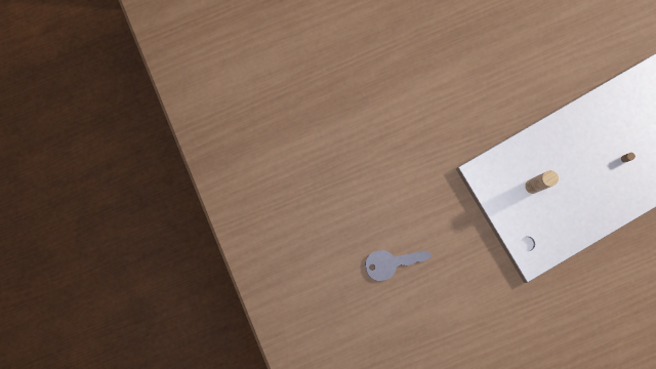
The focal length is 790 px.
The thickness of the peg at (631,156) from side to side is 5 mm.
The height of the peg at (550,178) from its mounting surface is 41 mm.
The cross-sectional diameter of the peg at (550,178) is 9 mm.
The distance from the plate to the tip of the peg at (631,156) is 11 mm.
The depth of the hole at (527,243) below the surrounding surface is 5 mm.
